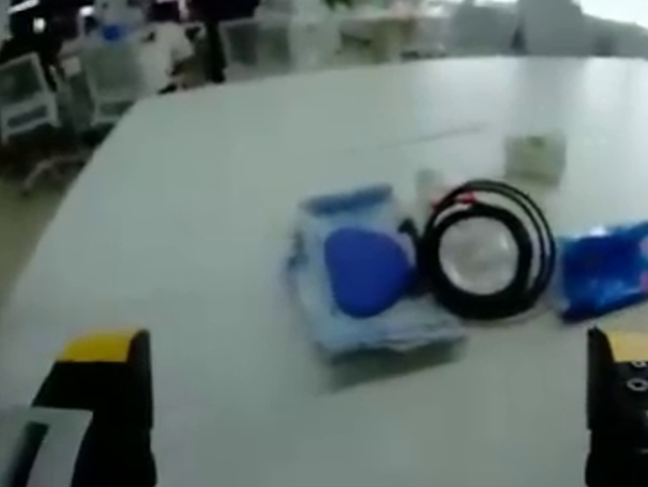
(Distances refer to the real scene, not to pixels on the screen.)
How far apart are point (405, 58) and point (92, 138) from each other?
277.2 cm

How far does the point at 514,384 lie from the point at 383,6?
3.611m

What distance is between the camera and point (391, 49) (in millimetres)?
3037

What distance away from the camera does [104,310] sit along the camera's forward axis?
1.018ft

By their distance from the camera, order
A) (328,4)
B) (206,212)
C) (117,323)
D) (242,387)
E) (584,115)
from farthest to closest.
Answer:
(328,4) → (584,115) → (206,212) → (117,323) → (242,387)

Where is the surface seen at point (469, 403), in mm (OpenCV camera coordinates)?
(90, 109, 221)

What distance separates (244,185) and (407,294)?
27.8cm

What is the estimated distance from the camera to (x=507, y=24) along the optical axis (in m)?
2.117

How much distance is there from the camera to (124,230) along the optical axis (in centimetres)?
41.8

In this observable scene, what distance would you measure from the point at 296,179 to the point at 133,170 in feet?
0.935

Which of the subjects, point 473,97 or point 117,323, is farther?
point 473,97

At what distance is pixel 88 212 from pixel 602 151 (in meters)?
0.788

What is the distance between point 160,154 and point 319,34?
2.631 meters

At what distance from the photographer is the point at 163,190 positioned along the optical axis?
1.607ft

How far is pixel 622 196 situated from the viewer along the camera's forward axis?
378mm

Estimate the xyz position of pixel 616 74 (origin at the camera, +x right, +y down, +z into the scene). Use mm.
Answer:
(1058, -568, 969)

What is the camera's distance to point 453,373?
24.2 centimetres

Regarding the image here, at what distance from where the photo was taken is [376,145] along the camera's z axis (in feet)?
1.821

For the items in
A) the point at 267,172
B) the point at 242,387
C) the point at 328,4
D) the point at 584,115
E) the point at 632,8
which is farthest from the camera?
the point at 328,4

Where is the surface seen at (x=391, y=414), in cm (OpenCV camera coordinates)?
(3.9, 11.1, 22.4)

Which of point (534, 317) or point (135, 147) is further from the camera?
point (135, 147)

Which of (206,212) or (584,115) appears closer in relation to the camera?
(206,212)

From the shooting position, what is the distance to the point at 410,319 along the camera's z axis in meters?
0.275
